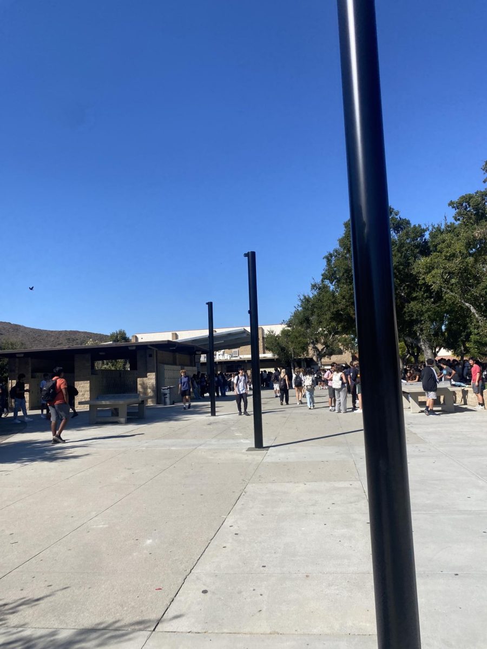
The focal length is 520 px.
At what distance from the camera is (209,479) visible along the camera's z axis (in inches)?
294

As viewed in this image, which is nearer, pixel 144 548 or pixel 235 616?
pixel 235 616

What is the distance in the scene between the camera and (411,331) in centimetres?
3769

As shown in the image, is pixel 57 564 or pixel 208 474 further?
pixel 208 474

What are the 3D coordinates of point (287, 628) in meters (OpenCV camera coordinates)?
(0.28, 1.94, 3.29)

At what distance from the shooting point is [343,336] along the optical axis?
57562 millimetres

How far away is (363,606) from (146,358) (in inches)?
919

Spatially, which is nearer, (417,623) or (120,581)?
(417,623)

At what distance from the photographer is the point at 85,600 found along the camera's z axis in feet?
12.4

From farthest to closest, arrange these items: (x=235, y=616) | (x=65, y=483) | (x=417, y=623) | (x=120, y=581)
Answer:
(x=65, y=483) → (x=120, y=581) → (x=235, y=616) → (x=417, y=623)

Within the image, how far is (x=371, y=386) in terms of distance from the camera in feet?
7.20

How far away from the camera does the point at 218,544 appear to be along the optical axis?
15.8ft

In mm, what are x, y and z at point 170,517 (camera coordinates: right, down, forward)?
(-810, 2130, 5695)

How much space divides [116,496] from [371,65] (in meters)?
5.97

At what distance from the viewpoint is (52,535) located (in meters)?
5.29

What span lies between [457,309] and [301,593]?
71.3 feet

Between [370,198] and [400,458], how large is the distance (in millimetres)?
1133

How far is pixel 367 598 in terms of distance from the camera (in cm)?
364

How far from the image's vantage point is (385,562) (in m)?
2.12

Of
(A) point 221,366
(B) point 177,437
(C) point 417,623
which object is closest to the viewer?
(C) point 417,623

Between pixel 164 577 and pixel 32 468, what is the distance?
5696 mm

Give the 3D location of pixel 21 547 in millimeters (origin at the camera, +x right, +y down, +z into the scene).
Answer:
(-2150, 2156, 4992)

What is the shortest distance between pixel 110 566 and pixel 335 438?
290 inches
